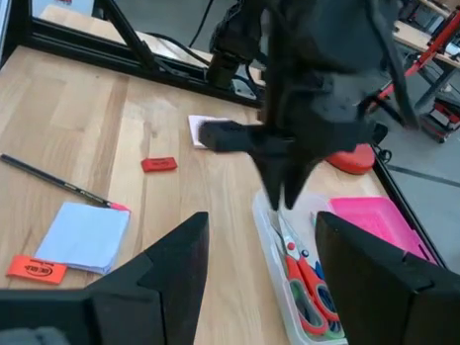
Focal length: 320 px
Can you confirm the dark pencil seen at column 51, row 177 lies to the right of the end effector?
Answer: no
the depth at the dark pencil seen at column 51, row 177, in cm?
Answer: 38.4 centimeters
